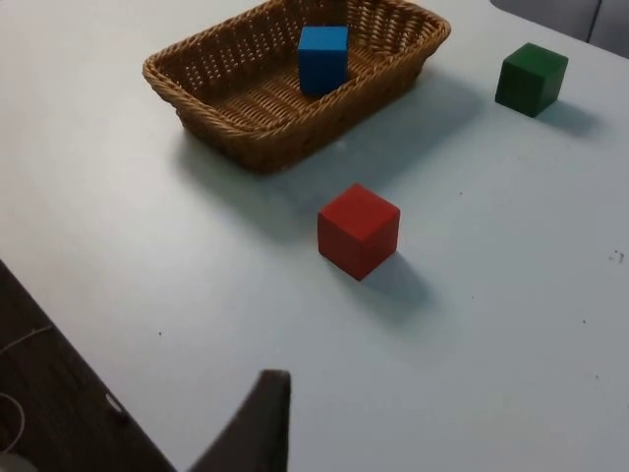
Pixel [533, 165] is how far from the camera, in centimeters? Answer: It's roughly 60.6 cm from the lens.
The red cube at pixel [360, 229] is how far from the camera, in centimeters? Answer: It's roughly 48.3 cm from the lens.
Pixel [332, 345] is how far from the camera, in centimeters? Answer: It's roughly 46.9 cm from the lens.
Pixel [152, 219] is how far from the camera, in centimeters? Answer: It's roughly 56.7 cm from the lens.
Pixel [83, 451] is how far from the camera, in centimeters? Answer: It's roughly 130.2 cm from the lens.
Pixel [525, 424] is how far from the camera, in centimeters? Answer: It's roughly 42.3 cm from the lens.
